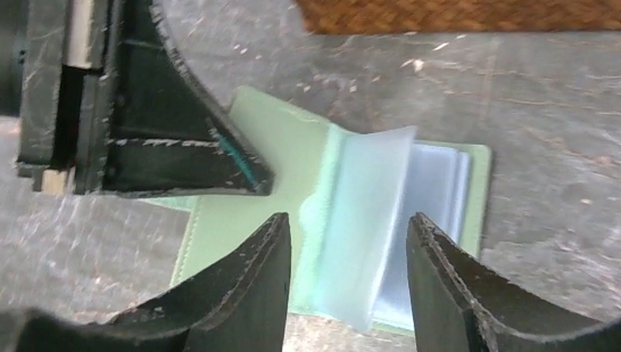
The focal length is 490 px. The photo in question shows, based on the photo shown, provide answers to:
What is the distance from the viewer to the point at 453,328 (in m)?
0.07

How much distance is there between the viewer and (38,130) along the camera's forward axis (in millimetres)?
176

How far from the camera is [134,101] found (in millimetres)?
204

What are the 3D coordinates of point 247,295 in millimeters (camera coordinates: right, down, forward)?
(-11, 21, 87)

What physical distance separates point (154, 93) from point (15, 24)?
0.05m

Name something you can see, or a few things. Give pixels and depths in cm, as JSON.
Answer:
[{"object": "upright sleeve", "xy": [361, 217], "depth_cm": 24.2}]

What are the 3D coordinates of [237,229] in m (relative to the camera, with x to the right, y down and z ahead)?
(-0.035, 0.026, 0.245)

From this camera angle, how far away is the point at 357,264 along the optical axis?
23.5 centimetres

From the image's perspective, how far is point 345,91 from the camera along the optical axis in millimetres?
305

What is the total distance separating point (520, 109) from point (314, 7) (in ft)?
0.44

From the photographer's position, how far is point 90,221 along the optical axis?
0.35 m

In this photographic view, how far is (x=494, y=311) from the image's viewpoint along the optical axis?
0.07 metres

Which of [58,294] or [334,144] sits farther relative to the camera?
[58,294]

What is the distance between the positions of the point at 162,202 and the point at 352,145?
141 mm

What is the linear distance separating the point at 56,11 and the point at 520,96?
0.22 m

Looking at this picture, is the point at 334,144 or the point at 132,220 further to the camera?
the point at 132,220

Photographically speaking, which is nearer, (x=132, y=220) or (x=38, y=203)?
(x=132, y=220)

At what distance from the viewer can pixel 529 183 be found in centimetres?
24.8
